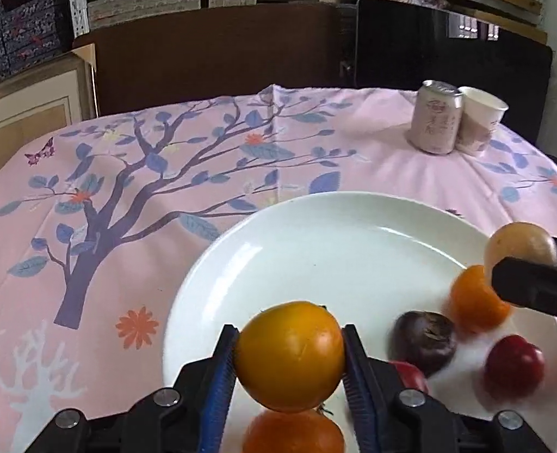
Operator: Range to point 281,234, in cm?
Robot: 24.6 cm
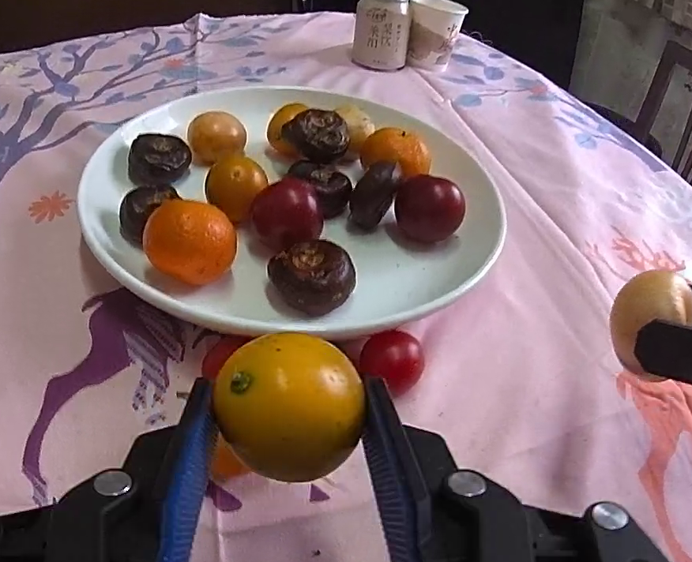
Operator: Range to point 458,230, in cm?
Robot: 29.8 cm
